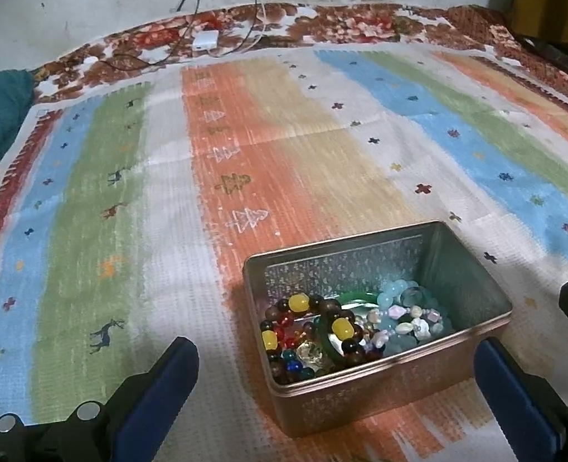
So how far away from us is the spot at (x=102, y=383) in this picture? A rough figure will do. 20 cm
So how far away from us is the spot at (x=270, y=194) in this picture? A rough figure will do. 36 cm
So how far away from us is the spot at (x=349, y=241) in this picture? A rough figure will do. 22 cm
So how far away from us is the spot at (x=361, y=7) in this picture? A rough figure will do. 98 cm
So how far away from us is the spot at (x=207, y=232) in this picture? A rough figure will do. 32 cm
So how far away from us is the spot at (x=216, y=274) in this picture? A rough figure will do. 28 cm
